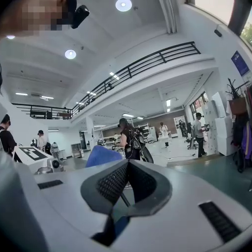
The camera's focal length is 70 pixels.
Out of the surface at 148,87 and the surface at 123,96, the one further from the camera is the surface at 123,96.
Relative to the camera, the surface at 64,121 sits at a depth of 4.5 m.
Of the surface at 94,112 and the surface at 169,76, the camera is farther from the surface at 94,112.
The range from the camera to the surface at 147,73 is 1.9 m.
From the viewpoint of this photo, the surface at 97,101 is 3.0 m away.
